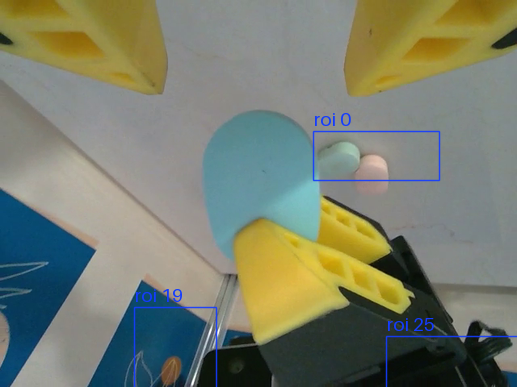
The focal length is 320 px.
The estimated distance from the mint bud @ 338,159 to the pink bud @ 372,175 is 4.8 cm.
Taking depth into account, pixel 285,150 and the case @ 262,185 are 1.4 cm apart.
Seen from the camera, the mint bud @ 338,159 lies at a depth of 39.1 cm.
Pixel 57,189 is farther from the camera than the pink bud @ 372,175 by 15.2 cm.
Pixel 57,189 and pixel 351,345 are 59.0 cm apart.
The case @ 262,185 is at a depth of 10.5 cm.
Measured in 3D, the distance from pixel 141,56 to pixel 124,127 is 45.5 cm.
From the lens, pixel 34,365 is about 49.9 cm away.
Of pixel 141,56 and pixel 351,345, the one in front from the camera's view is pixel 141,56.
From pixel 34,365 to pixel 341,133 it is 58.5 cm.
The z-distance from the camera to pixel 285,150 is 10.3 cm.
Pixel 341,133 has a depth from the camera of 38.8 cm.
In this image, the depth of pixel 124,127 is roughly 48.8 cm.
